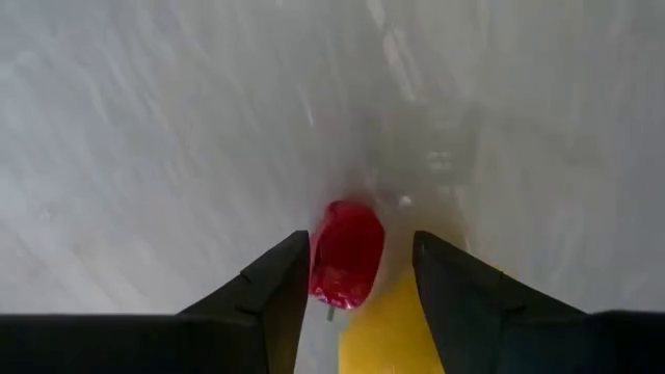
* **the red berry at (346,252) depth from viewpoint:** 0.111 metres
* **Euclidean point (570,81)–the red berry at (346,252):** 0.098 metres
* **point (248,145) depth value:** 0.122 metres
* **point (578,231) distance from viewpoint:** 0.137 metres
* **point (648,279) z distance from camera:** 0.147 metres
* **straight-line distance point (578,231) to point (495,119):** 0.062 metres
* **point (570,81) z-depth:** 0.116 metres
